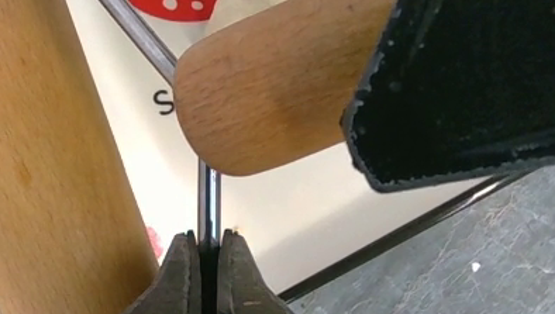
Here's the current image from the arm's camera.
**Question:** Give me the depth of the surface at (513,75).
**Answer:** ~0.070 m

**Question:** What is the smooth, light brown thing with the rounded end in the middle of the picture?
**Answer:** It looks like a wooden handle or roller with a rounded end.

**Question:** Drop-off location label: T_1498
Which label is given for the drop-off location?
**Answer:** T_1498

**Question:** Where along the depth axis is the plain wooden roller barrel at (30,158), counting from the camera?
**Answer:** ~0.128 m

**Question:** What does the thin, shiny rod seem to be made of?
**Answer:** It seems to be made of polished metal.

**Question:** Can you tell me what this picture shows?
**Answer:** A close-up view shows a rounded wooden piece and a shiny metal rod over a white surface with red printed designs, with a black object at the right, a wooden surface at the left and a grey marbled surface below.

